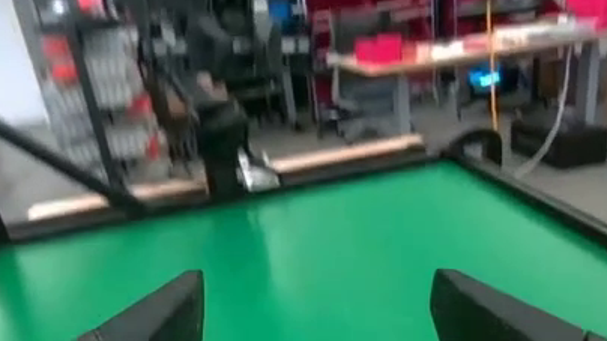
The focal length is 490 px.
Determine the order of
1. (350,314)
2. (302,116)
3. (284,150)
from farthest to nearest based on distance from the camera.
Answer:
(302,116) → (284,150) → (350,314)

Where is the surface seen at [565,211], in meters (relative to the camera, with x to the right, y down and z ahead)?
(0.285, 0.045, 0.543)

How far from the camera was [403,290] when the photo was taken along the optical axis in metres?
0.46

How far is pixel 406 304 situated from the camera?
439 millimetres

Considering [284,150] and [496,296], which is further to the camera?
[284,150]

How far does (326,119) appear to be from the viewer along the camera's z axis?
385.1 centimetres

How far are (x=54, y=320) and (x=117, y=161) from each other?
8.808 feet

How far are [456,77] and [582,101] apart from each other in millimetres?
1044

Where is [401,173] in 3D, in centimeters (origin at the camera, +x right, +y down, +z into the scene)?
(15.2, 0.6, 77.1)

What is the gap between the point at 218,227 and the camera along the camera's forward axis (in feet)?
2.16

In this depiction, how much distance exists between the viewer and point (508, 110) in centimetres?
381.1

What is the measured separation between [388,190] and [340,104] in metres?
2.97

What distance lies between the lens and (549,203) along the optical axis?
22.40 inches

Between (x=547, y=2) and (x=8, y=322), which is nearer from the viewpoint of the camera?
(x=8, y=322)

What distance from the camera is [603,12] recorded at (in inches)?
100.12

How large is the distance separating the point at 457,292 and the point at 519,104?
405.6cm

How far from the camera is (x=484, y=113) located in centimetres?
376.4

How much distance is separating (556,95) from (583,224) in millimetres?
3578

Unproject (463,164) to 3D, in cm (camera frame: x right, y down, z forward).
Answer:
(24.0, -0.8, 75.1)

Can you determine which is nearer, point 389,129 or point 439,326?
point 439,326

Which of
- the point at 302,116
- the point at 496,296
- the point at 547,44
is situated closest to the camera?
the point at 496,296

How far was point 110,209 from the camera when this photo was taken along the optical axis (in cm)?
73.5

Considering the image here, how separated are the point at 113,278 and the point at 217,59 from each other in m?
0.28
